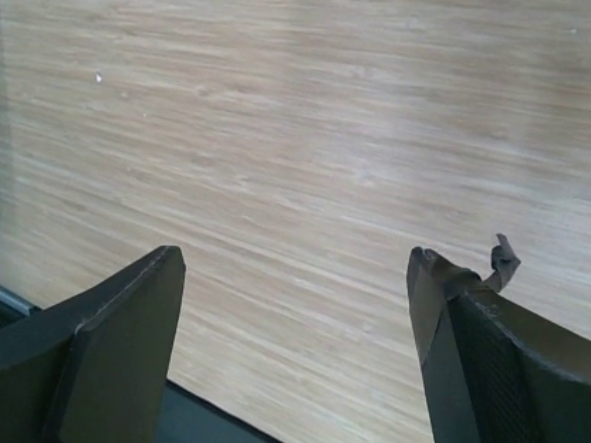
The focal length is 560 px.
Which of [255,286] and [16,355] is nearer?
[16,355]

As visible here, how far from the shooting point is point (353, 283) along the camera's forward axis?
291 mm

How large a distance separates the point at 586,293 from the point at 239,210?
0.594 feet

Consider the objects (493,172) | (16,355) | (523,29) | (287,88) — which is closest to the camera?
(16,355)

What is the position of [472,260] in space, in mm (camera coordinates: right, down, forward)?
(79, 17, 249)

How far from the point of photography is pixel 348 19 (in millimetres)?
245

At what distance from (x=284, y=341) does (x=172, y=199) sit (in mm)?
112

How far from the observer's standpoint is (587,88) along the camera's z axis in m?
0.201

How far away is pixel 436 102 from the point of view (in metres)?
0.235

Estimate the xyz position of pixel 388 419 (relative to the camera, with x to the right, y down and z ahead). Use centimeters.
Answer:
(5.1, 10.7, 30.7)

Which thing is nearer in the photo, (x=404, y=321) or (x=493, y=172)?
(x=493, y=172)

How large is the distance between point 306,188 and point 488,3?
12.4 centimetres

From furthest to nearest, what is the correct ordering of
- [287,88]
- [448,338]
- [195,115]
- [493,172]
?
[195,115] > [287,88] > [493,172] > [448,338]

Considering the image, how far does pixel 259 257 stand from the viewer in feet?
1.060

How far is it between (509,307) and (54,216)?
402mm

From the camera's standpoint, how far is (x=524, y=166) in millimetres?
223

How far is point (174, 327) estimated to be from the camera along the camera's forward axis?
5.54 inches

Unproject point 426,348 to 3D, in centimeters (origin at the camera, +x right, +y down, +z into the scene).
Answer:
(3.0, 2.9, 13.0)

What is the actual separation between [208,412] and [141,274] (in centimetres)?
30.5

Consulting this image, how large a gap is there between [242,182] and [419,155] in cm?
10.7

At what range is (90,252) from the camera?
420 mm

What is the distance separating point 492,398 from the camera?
0.283ft

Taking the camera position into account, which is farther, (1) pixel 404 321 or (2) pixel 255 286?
(2) pixel 255 286
